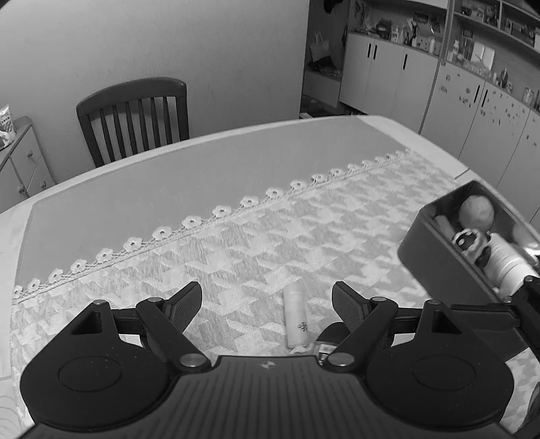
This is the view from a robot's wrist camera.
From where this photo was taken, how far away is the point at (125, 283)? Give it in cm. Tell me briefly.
That's 20.8 centimetres.

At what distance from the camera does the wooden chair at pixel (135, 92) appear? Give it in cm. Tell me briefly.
Close to 73.1 centimetres.

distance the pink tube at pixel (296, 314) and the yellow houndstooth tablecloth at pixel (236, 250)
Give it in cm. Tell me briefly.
Somewhere around 9.0 centimetres.

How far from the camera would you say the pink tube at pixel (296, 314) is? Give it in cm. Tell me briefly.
Around 18.7 centimetres.

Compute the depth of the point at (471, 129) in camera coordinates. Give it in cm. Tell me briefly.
Estimated at 134.0 centimetres.

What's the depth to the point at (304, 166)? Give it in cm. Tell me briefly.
The camera is 35.6 centimetres from the point at (304, 166).

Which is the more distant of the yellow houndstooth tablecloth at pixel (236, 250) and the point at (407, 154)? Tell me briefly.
I think the point at (407, 154).

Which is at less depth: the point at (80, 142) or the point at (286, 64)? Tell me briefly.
the point at (80, 142)

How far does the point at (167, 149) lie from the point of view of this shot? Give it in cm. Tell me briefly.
It's about 37.9 centimetres away.

